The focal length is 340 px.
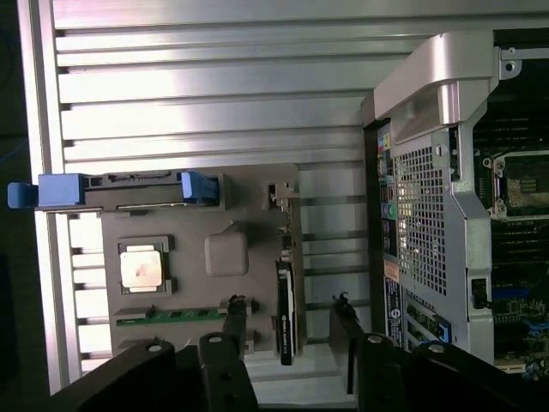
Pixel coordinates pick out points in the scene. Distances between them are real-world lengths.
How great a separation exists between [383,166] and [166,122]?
241 millimetres

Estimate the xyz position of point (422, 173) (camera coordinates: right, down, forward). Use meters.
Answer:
(0.119, -0.029, 0.270)

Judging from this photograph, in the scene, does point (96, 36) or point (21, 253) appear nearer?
point (96, 36)

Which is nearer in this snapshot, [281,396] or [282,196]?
[282,196]

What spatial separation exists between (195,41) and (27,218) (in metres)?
1.219

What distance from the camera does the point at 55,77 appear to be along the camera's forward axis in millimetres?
373

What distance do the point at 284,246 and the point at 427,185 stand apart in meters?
0.130

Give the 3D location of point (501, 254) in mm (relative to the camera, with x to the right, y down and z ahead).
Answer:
(252, 49, 369)

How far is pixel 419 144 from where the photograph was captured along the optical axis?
0.898 feet

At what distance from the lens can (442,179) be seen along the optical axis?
24.0 centimetres

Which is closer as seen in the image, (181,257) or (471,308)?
(471,308)

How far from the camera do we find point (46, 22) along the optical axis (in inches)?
14.65

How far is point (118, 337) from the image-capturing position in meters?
0.372

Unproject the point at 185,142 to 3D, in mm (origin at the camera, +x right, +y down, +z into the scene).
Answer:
(-98, -75, 377)

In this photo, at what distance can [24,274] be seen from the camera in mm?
1242

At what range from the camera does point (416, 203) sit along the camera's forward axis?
0.284m

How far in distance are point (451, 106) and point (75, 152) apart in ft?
1.223

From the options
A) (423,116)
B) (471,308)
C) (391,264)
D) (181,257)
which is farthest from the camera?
(181,257)

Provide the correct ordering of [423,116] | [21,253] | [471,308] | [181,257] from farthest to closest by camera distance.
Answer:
[21,253]
[181,257]
[423,116]
[471,308]

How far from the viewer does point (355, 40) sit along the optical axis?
1.230 ft

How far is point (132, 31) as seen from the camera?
37.2 cm

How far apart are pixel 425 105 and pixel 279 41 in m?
0.195

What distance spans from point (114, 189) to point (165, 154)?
0.538 feet
